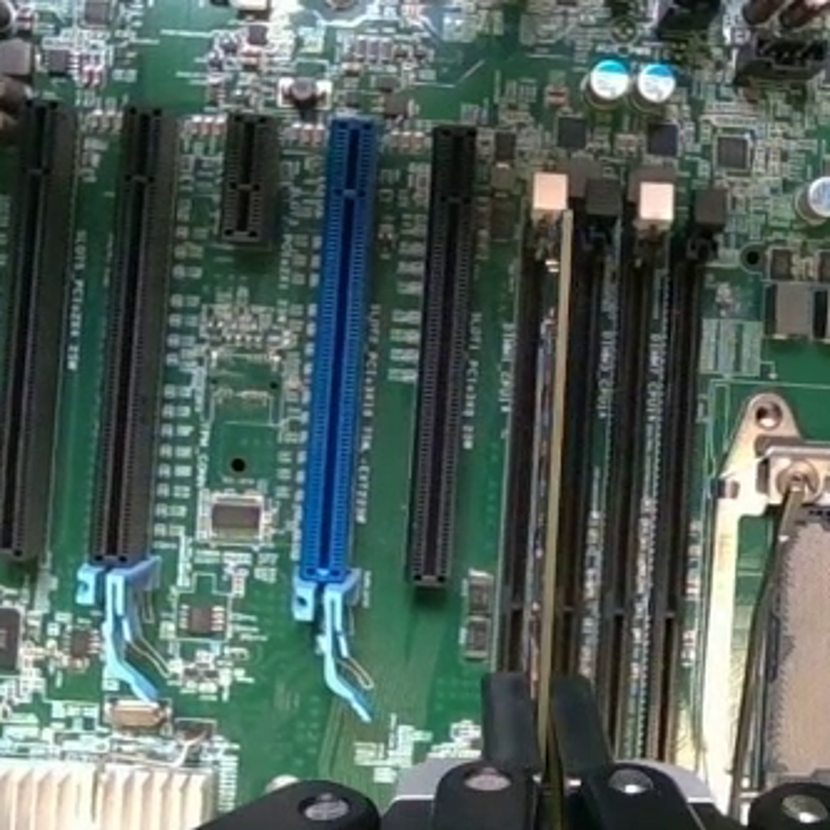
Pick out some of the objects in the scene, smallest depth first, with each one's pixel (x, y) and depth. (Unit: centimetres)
blue expansion slot: [325, 579]; 18.9 cm
black expansion slot: [135, 347]; 19.6 cm
black expansion slot: [454, 153]; 19.7 cm

